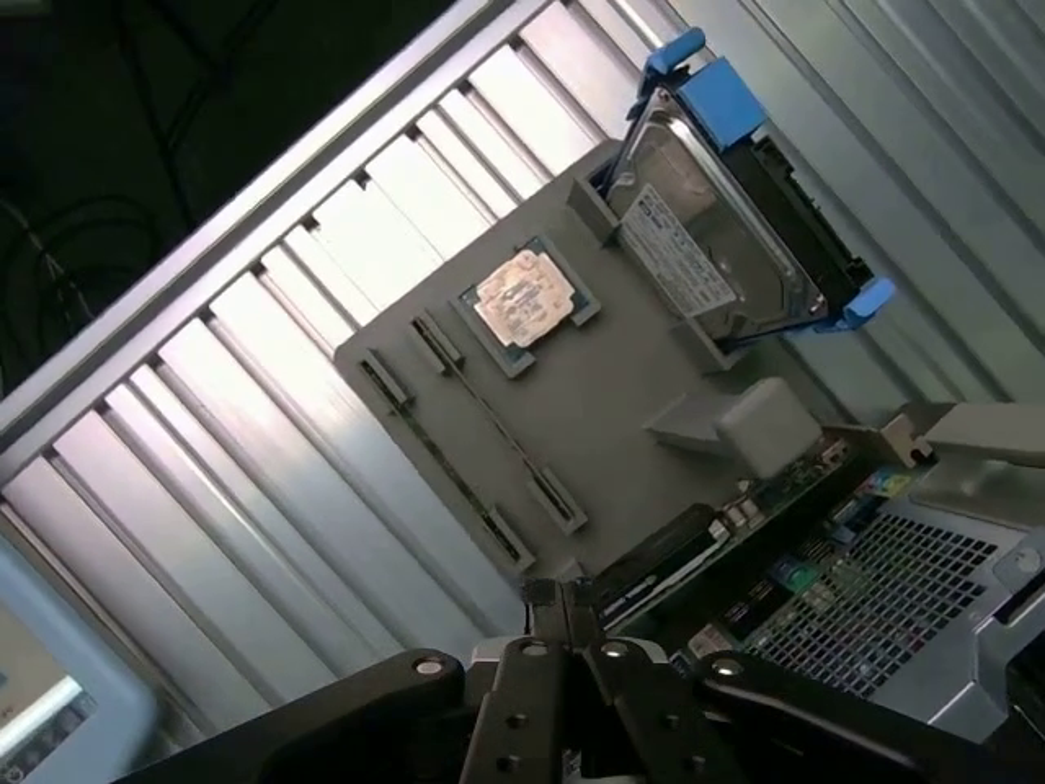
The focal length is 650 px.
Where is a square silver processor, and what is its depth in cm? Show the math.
Position in the image: (528, 294)
Edges: (488, 328), (561, 270)
Size in the image = √((561 − 488)² + (328 − 270)²) = 93 px
True size ≈ 5.1 cm
Distance = focal length × true size / size in the image = 650 × 5.1 / 93 = 35.6 cm
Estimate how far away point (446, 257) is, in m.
0.37
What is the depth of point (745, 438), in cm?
23.1
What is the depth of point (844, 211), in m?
0.38
